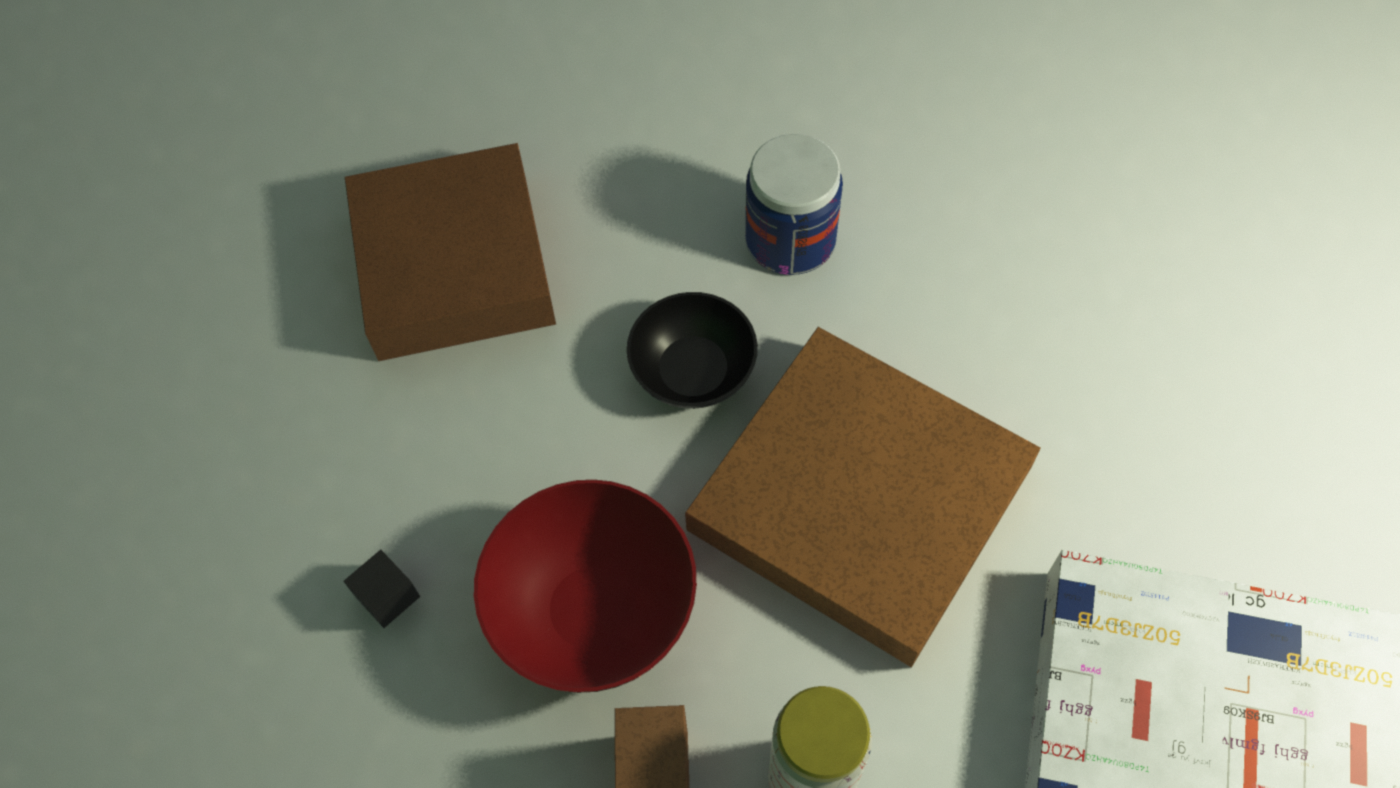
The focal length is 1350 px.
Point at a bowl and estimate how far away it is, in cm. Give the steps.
Pixel: (692, 349)
Endpoints: (648, 392), (735, 306)
Size in pixels = √((735 − 648)² + (392 − 306)²) = 122 px
Actual size ≈ 10.7 cm
Depth = focal length × actual size / size in pixels = 1350 × 10.7 / 122 = 118.4 cm
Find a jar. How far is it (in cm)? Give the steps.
Pixel: (793, 204)
Endpoints: (791, 274), (795, 134)
Size in pixels = √((795 − 791)² + (274 − 134)²) = 140 px
Actual size ≈ 12.5 cm
Depth = focal length × actual size / size in pixels = 1350 × 12.5 / 140 = 120.5 cm
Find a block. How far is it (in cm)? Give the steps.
Pixel: (382, 588)
Endpoints: (362, 565), (402, 611)
Size in pixels = √((402 − 362)² + (611 − 565)²) = 61 px
Actual size ≈ 4.8 cm
Depth = focal length × actual size / size in pixels = 1350 × 4.8 / 61 = 106.2 cm
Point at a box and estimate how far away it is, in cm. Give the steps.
Pixel: (862, 493)
Endpoints: (750, 422), (976, 557)
Size in pixels = √((976 − 750)² + (557 − 422)²) = 263 px
Actual size ≈ 21.2 cm
Depth = focal length × actual size / size in pixels = 1350 × 21.2 / 263 = 108.8 cm
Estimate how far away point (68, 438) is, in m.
1.165
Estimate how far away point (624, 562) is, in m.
1.094
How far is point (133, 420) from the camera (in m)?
1.171
